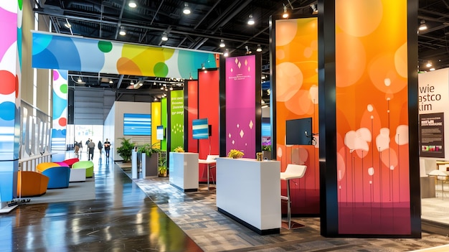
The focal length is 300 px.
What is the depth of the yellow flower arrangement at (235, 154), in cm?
503.9
